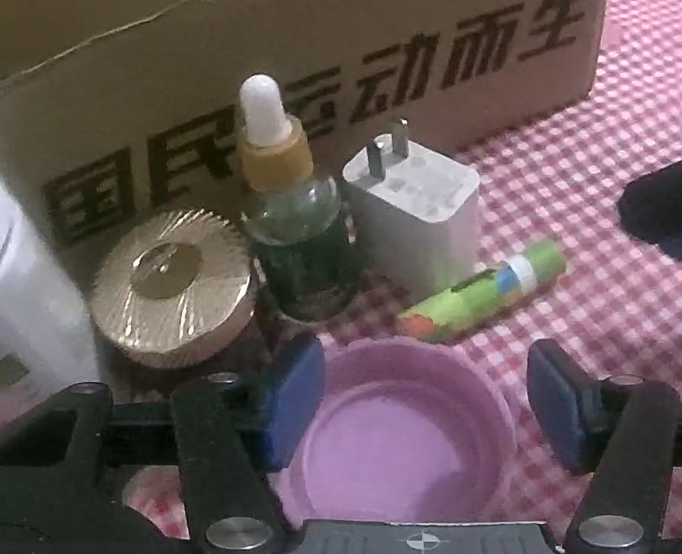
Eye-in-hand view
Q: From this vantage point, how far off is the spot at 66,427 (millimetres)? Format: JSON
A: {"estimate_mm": 92}
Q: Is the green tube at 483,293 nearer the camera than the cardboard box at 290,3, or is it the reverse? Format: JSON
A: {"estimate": "cardboard box"}
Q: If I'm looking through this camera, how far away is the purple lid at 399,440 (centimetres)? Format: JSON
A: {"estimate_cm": 19.8}
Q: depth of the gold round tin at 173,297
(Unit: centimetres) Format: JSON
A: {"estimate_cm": 19.3}
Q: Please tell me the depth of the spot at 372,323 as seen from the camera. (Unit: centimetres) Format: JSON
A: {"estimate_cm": 22.8}
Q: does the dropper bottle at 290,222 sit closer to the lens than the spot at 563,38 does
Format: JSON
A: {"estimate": true}
